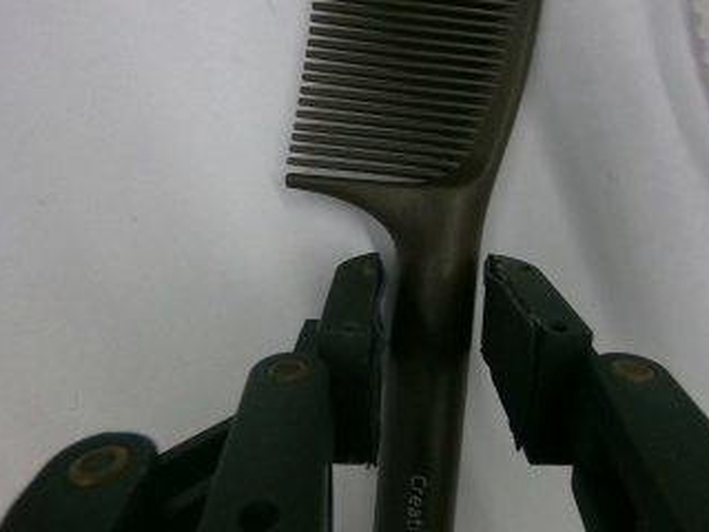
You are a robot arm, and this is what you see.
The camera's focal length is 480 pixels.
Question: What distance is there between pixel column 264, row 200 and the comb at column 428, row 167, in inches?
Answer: 1.7

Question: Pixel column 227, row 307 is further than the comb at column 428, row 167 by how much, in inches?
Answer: 1.1

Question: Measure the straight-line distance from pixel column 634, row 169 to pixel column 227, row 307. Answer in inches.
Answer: 4.2

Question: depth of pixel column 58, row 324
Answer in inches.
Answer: 4.6

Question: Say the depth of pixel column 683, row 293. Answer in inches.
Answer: 4.7

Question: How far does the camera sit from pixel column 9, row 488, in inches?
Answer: 4.7

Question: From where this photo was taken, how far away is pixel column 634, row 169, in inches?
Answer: 4.6

